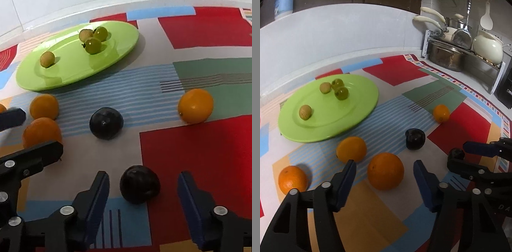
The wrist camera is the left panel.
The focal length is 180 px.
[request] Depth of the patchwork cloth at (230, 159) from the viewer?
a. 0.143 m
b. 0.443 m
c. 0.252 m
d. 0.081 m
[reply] a
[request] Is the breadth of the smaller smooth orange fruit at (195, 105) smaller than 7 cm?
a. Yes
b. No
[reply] a
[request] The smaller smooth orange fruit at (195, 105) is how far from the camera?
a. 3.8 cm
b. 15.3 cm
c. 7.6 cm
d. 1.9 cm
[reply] b
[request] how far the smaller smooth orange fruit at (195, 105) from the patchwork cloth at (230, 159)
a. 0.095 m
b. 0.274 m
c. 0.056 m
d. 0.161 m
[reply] c
